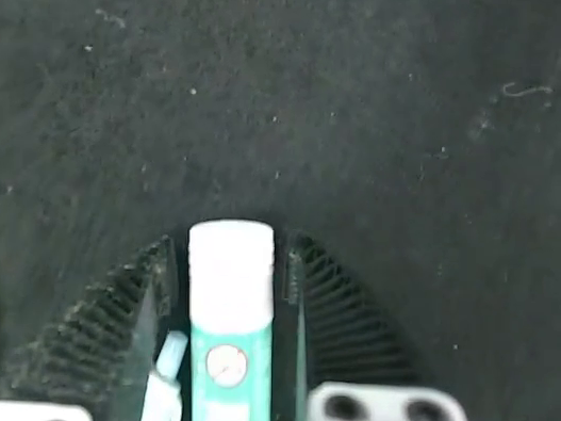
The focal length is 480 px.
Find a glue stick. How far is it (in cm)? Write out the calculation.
Position in the image: (231, 252)
Edges: (191, 336), (270, 336)
Apparent span = 270 - 191 = 79 px
Actual span ≈ 2.1 cm
Distance from the camera = focal length * actual span / apparent span = 480 * 2.1 / 79 = 12.8 cm
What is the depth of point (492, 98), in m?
0.129
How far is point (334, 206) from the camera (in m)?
0.130
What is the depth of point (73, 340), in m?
0.094
